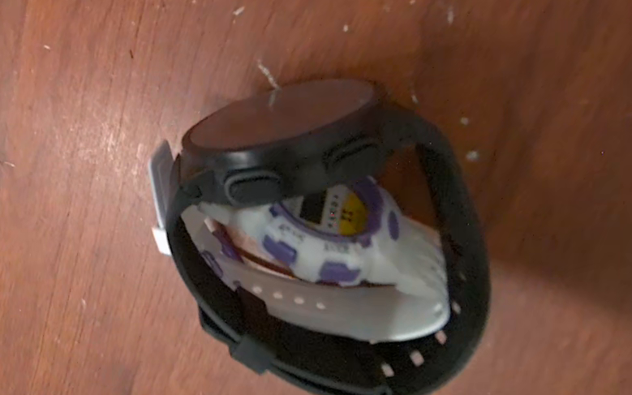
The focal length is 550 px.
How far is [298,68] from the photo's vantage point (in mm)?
142

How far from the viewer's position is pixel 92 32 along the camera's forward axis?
148 mm

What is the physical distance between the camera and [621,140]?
13.8cm

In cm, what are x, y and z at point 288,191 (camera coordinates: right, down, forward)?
(-0.6, -0.1, 11.0)

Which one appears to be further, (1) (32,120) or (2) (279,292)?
(1) (32,120)

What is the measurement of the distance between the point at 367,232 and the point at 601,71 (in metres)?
0.056

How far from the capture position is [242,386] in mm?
175

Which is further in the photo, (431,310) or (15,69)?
(15,69)

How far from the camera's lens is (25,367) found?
0.193m

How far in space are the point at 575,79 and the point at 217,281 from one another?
0.084 m

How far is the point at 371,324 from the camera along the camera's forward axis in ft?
0.438

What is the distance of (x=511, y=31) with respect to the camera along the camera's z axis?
134mm

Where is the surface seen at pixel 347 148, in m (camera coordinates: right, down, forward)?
(0.005, -0.009, 0.110)

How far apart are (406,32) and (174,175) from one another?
0.202 ft

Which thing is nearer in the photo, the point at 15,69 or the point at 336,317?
the point at 336,317

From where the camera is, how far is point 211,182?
112 mm

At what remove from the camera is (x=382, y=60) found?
13.9cm

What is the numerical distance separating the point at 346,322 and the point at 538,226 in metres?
0.048

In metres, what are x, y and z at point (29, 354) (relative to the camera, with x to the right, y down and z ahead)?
(-0.106, 0.057, 0.191)

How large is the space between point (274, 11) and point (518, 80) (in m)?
0.055
